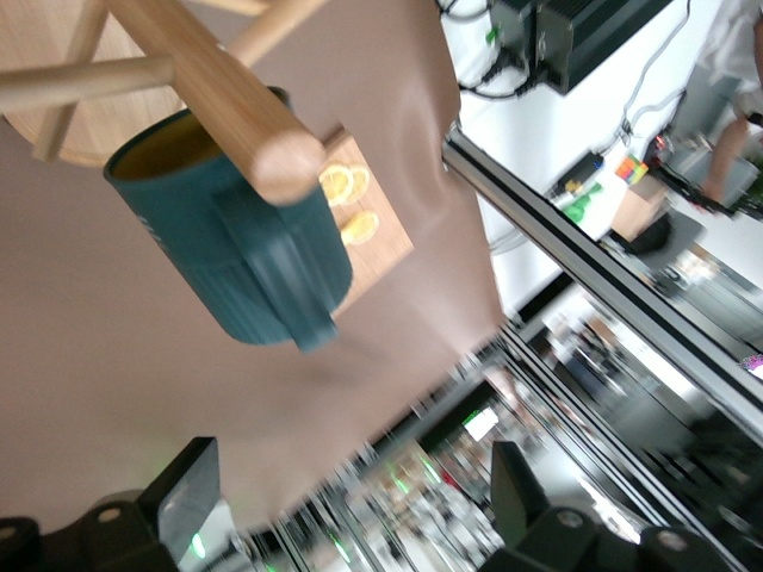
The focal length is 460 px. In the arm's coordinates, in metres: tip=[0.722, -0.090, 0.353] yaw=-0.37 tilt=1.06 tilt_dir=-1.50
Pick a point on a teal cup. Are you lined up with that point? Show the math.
Teal cup: pixel (268, 268)
Where the gripper would land, going straight down: (59, 48)
Gap right in the image ≈ 0.011 m
Gap up in the image ≈ 0.045 m, after correcting for the viewing angle (in raw pixels, the point is below the landing spot)
Image right, in the arm's axes = (cos(yaw), sin(yaw)) = (cos(-0.37), sin(-0.37)) = (0.932, -0.362)
Image up, in the arm's axes = (-sin(yaw), cos(yaw)) = (0.362, 0.932)
Move = gap right × image right + gap up × image up = 0.011 × (0.932, -0.362) + 0.045 × (0.362, 0.932) = (0.027, 0.038) m
Goal = tip + move = (0.722, -0.090) + (0.027, 0.038) = (0.749, -0.052) m
Distance to move = √(0.027² + 0.038²) = 0.047 m
Lined up (within 0.02 m)? 0.047 ≥ 0.02, so no
